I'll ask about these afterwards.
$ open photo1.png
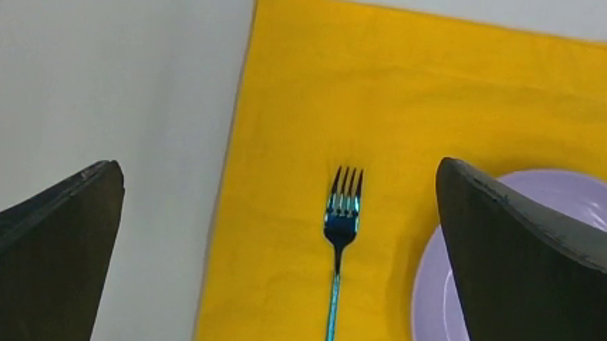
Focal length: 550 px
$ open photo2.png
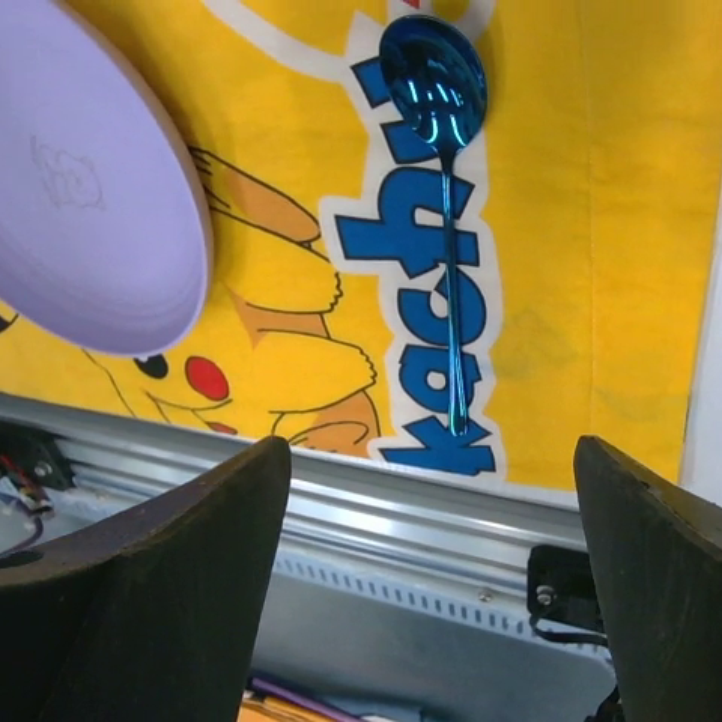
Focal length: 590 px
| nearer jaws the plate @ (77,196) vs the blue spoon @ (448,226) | The blue spoon. |
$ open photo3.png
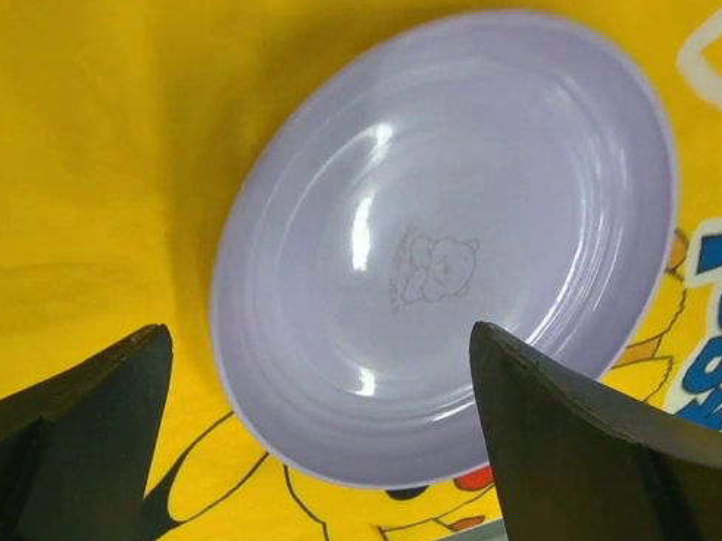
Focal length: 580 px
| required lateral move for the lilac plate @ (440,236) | Right. |
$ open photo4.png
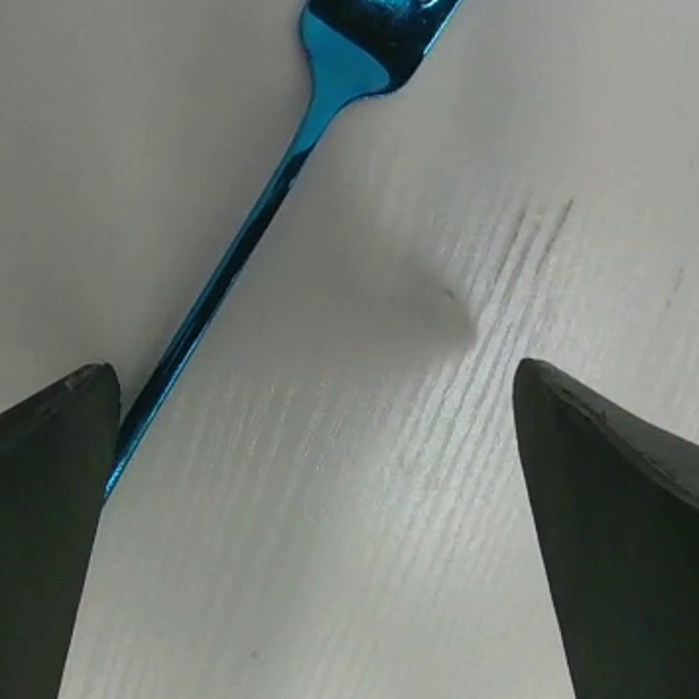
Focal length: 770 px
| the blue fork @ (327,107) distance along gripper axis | 0.04 metres. |
